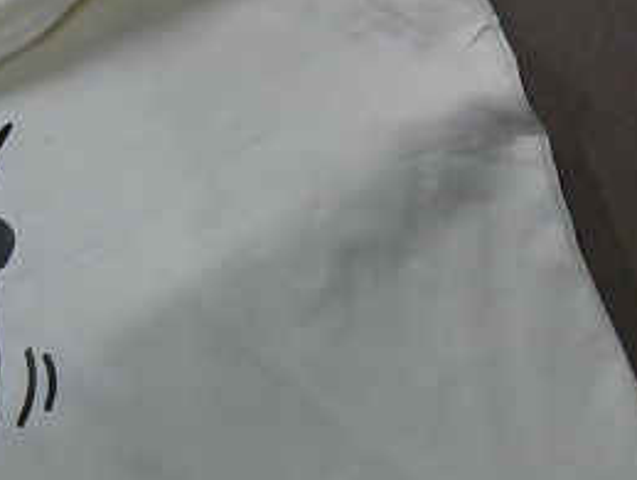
Q1. For the log: distance between the surface at column 141, row 444 and the surface at column 134, row 195? Report lengths in inches.
A1. roughly 2.7 inches

Q2. What's the z-distance of the surface at column 94, row 296 from the camera? Report lengths in inches.
A2. roughly 13.0 inches

Q3. Tell me how far into the scene the surface at column 99, row 188 sits, measured from the camera. Report lengths in inches.
A3. roughly 13.2 inches

Q4. Find the depth of the surface at column 207, row 180. Report lengths in inches.
A4. roughly 12.7 inches

Q5. How far away from the viewer does the surface at column 141, row 444 sit? Report lengths in inches.
A5. roughly 12.6 inches

